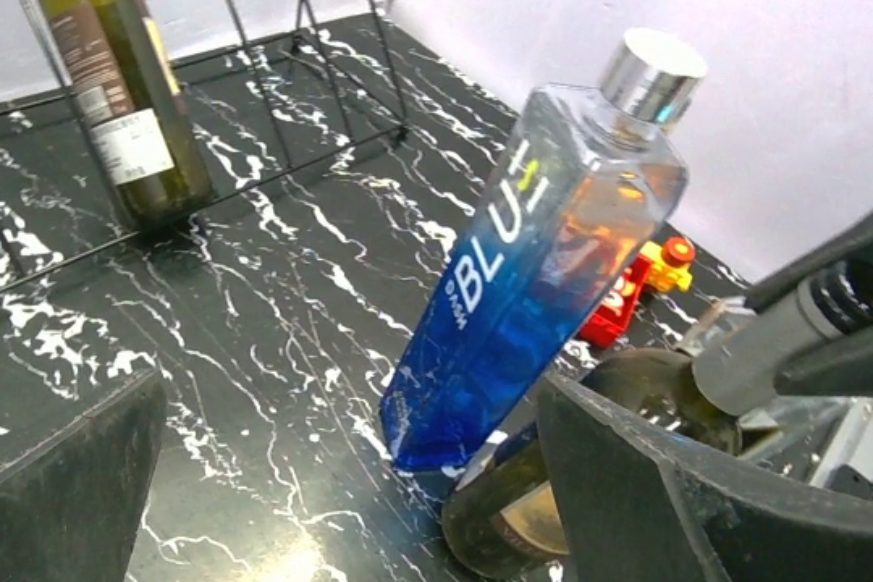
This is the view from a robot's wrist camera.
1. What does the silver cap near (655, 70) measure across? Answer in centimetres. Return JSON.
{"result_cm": 3.1}
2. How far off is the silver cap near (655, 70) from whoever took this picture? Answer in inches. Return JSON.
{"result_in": 9.1}
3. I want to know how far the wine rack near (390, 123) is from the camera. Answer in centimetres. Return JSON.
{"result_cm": 71.7}
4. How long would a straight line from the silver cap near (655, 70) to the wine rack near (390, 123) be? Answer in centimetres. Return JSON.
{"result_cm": 50.7}
